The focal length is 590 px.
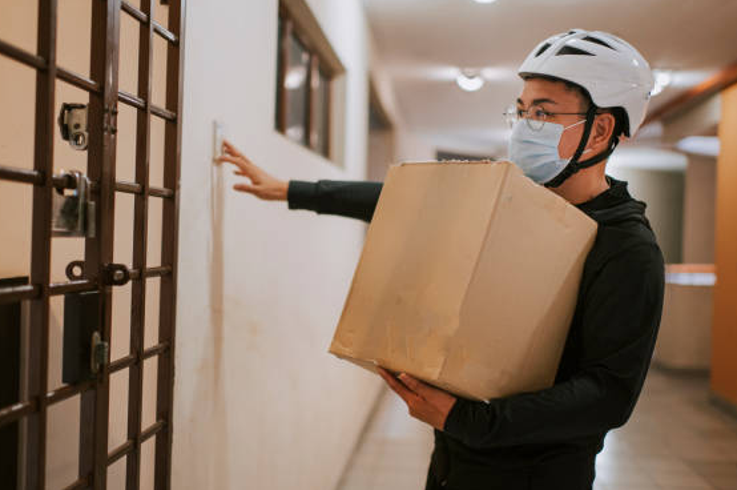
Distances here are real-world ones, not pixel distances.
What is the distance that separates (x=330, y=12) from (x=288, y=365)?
1585 mm

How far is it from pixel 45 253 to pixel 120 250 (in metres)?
0.54

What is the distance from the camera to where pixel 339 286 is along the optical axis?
10.3ft

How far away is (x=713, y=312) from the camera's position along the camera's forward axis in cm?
498

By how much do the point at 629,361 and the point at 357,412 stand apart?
2.86 m

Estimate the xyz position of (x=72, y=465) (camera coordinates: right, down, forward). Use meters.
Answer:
(-0.57, 0.43, 1.14)

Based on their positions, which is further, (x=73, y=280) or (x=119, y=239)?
(x=119, y=239)

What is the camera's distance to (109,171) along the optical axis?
0.84 meters

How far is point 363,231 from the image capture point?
16.5ft

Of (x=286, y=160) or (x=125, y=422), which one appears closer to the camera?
(x=125, y=422)

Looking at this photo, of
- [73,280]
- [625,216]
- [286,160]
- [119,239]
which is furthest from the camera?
[286,160]

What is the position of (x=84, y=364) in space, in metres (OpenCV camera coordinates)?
(-0.40, 0.17, 0.83)

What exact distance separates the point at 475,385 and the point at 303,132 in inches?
80.5

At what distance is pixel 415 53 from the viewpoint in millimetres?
4625

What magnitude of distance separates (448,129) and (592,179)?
739 cm

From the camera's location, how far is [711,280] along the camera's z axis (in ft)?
21.2

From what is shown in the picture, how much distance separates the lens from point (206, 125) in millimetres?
1319

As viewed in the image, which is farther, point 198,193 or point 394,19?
point 394,19

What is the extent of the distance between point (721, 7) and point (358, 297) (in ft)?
11.4

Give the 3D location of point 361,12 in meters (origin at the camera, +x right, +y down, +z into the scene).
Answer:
(-0.04, -1.39, 3.52)

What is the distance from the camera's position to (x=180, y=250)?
1.21 meters

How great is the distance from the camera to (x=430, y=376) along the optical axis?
2.93ft

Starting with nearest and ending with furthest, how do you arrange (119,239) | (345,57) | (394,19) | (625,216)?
(625,216), (119,239), (345,57), (394,19)
